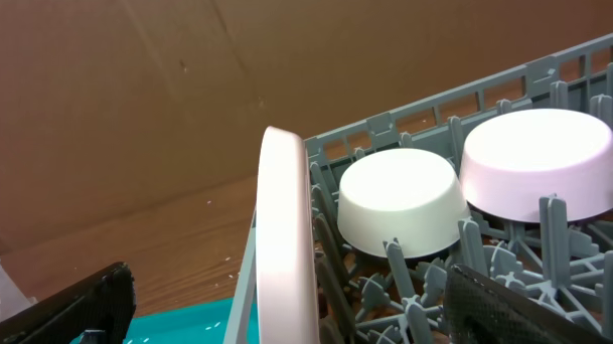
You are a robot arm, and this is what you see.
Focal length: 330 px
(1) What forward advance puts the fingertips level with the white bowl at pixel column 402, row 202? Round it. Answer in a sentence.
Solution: The forward offset of the white bowl at pixel column 402, row 202 from the gripper's fingertips along the tool axis is 6in.
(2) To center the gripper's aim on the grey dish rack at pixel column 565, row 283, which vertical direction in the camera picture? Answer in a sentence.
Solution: Going by the hand-eye camera, the hand must shift toward the grey dish rack at pixel column 565, row 283 down.
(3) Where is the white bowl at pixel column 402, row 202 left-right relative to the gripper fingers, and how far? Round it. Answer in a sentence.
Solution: Relative to the jaws, the side-to-side position of the white bowl at pixel column 402, row 202 is 3in to the right.
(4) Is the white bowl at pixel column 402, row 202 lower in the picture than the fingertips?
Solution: No.
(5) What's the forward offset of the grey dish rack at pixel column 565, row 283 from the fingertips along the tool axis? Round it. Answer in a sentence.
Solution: The forward offset of the grey dish rack at pixel column 565, row 283 from the gripper's fingertips along the tool axis is 4in.
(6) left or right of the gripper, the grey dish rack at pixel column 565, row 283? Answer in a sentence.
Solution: Relative to the end effector, the grey dish rack at pixel column 565, row 283 falls on the right.
